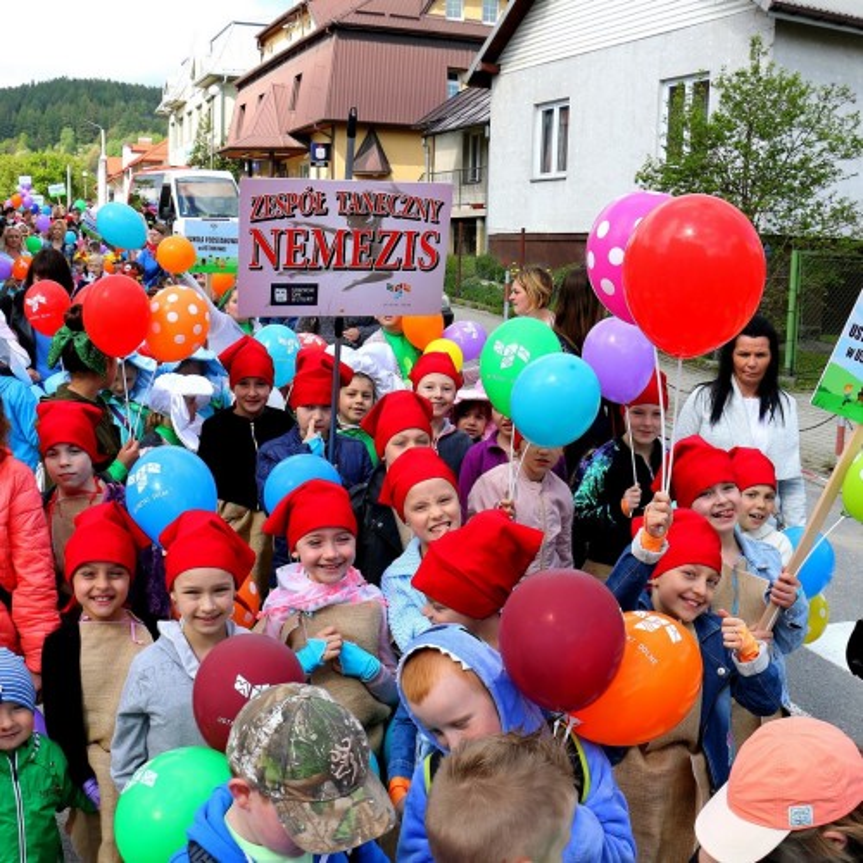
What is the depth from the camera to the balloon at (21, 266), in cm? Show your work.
Opposite edges: (26, 254), (16, 280)
Physical size across the line of sight ≈ 27.6 cm
Size in the image = sqrt((26 - 16)^2 + (280 - 254)^2) = 28 px
Focal length ≈ 1050 px
Distance = focal length * physical size / size in the image = 1050 * 27.6 / 28 = 1035.0 cm
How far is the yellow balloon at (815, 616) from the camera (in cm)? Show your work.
Opposite edges: (820, 593), (814, 641)
Physical size across the line of sight ≈ 21.1 cm
Size in the image = sqrt((820 - 814)^2 + (641 - 593)^2) = 48 px
Distance = focal length * physical size / size in the image = 1050 * 21.1 / 48 = 461.6 cm
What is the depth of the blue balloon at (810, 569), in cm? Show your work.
Opposite edges: (791, 527), (813, 597)
Physical size across the line of sight ≈ 29.8 cm
Size in the image = sqrt((813 - 791)^2 + (597 - 527)^2) = 73 px
Distance = focal length * physical size / size in the image = 1050 * 29.8 / 73 = 428.6 cm
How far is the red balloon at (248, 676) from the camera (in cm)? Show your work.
Opposite edges: (197, 726), (288, 647)
Physical size across the line of sight ≈ 29.1 cm
Size in the image = sqrt((288 - 197)^2 + (726 - 647)^2) = 121 px
Distance = focal length * physical size / size in the image = 1050 * 29.1 / 121 = 252.5 cm
